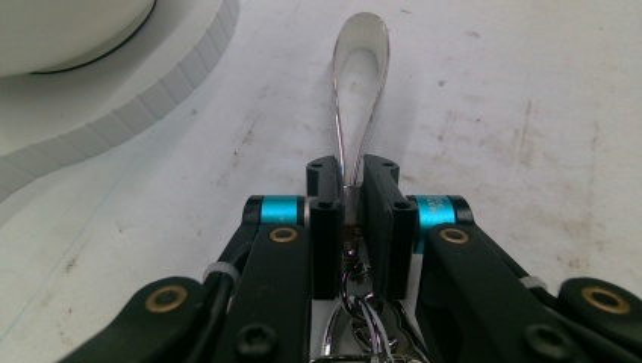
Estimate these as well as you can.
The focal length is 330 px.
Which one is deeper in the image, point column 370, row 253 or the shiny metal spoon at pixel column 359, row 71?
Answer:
The shiny metal spoon at pixel column 359, row 71
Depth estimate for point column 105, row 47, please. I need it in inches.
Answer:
5.1 in
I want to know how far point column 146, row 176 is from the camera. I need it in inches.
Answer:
4.9 in
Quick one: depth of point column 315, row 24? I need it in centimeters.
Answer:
15.4 cm
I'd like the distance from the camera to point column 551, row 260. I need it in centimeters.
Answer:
10.0 cm
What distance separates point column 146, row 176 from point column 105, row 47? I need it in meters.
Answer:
0.055 m
